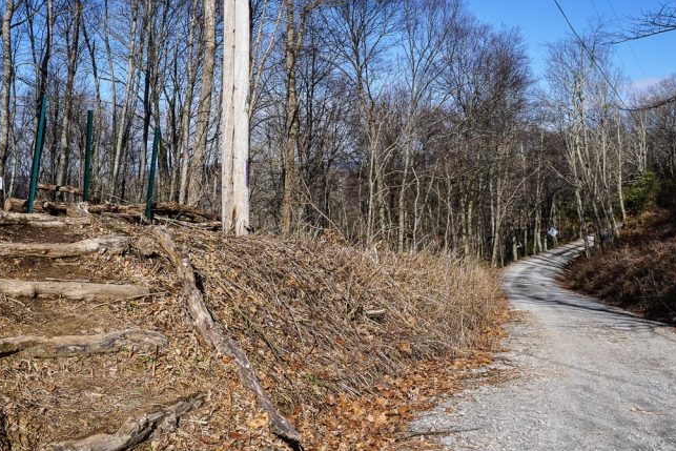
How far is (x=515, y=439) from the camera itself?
4901 millimetres

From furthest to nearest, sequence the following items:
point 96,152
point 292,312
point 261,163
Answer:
point 96,152 → point 261,163 → point 292,312

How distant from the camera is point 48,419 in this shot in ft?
11.1

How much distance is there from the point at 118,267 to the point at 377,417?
2.67m

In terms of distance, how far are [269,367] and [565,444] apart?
2.33 meters

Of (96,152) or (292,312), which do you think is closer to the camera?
(292,312)

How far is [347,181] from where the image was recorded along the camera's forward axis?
26735 millimetres

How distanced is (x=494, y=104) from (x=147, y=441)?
31.9m

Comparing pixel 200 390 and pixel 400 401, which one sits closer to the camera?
pixel 200 390

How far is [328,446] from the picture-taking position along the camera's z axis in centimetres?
451

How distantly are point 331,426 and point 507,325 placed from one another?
844 cm

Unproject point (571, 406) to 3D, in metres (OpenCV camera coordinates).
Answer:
(2.16, 1.69, 5.98)

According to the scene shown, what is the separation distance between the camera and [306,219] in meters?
15.6

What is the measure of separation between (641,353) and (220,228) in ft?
20.5

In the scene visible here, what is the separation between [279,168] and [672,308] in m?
12.8

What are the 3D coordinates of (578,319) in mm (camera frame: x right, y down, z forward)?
(5182, 2020, 13855)

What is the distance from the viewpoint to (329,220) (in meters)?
10.2

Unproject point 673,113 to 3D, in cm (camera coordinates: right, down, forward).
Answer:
(2813, -959, 5410)

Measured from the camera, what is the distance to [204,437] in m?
3.88

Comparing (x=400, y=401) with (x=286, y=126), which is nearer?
(x=400, y=401)

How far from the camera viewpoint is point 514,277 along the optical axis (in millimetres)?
29104

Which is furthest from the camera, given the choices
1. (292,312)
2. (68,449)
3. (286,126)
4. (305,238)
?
(286,126)

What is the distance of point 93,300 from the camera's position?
4.81 meters
